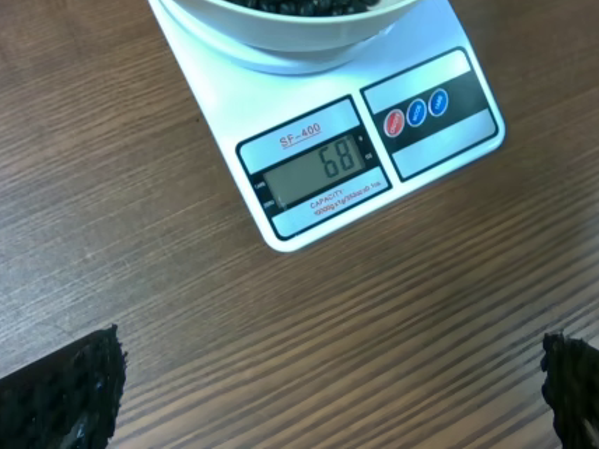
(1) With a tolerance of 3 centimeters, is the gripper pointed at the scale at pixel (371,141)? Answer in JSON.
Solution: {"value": true}
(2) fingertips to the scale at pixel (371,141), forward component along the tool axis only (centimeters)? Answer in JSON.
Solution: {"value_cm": 16.4}
